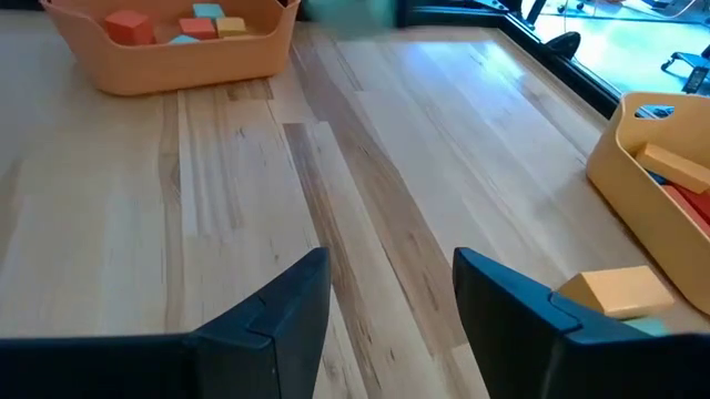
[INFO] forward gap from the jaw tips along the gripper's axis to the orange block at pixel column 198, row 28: 0.31 m.
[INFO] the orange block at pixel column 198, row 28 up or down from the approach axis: Up.
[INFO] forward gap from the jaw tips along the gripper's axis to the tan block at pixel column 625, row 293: 0.10 m.
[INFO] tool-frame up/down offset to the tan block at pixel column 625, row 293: Down: 0.08 m.
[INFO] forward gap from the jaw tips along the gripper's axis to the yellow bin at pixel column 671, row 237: 0.16 m.
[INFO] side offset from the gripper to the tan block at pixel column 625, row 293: Right: 0.16 m.
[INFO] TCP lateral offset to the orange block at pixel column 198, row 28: Left: 0.18 m.
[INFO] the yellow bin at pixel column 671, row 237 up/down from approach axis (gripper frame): Down: 0.07 m.
